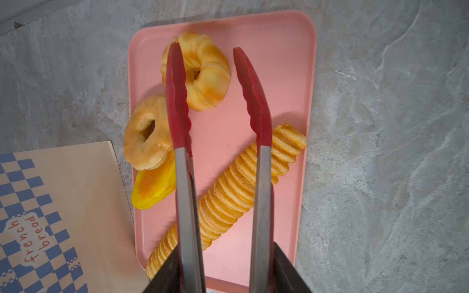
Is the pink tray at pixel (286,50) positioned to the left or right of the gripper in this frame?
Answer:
right
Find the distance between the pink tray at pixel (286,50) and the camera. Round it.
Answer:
0.21 m
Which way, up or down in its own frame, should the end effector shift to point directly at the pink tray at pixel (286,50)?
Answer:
up
